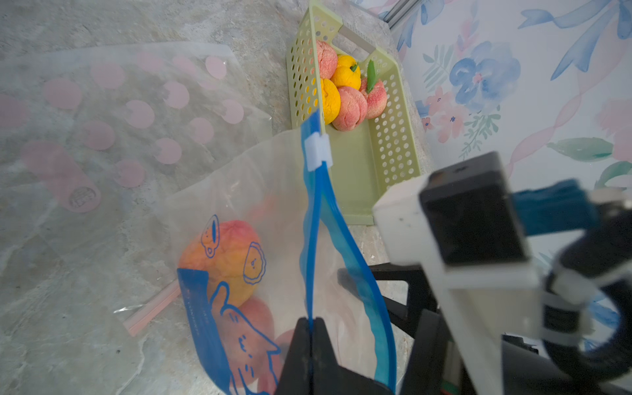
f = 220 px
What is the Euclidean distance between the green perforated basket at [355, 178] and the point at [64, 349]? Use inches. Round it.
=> 15 inches
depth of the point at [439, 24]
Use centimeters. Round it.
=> 59 centimeters
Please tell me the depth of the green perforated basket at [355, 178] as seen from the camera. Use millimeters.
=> 394 millimeters
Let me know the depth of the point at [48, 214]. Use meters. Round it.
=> 0.17 meters
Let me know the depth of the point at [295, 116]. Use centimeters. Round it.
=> 33 centimeters
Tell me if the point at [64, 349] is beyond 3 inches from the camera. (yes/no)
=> yes
